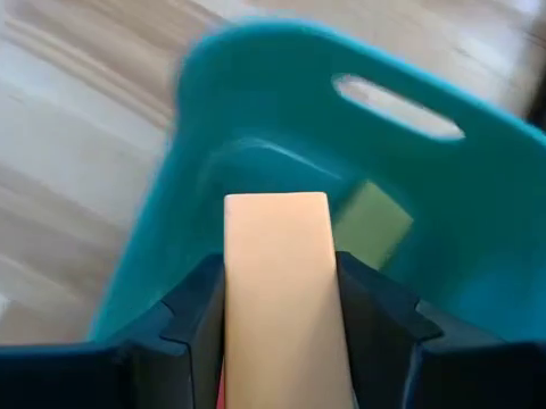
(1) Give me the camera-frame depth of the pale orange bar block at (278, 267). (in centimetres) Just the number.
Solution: 9.7
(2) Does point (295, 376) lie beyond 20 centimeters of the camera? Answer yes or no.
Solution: no
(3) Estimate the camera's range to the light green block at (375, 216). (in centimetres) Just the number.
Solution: 18.0
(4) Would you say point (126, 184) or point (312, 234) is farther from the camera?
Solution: point (126, 184)
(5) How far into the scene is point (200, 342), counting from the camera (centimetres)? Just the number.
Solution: 6.6
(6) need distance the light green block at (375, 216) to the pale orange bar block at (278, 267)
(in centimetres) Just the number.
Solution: 9.6
